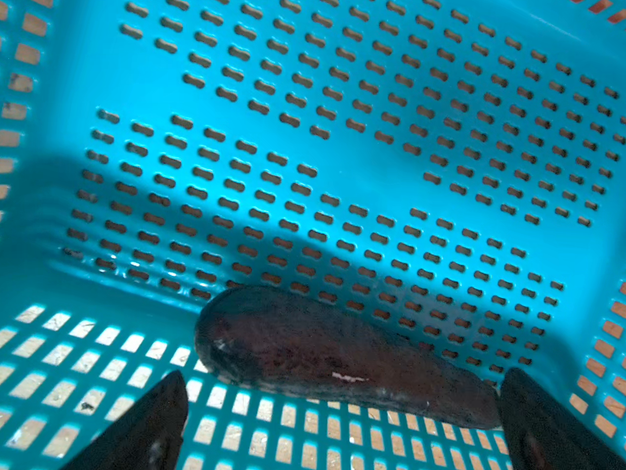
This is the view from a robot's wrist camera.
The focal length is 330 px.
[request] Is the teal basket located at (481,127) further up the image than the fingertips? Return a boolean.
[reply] True.
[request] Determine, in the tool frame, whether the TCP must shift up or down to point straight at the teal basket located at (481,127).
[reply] To aim directly at the teal basket located at (481,127), the end effector must shift, in its own frame, up.
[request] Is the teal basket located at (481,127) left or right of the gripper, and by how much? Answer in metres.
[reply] Best guess: 0.07 m right.
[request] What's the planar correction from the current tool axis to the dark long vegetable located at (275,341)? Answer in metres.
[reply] Move the gripper 0.03 m left and 0.03 m down.
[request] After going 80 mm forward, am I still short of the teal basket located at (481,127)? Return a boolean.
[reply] True
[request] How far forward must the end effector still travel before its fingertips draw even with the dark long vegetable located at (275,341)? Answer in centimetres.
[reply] Roughly 4 cm.
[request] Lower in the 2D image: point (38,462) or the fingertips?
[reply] In the 2D image, point (38,462) appears lower than the fingertips.
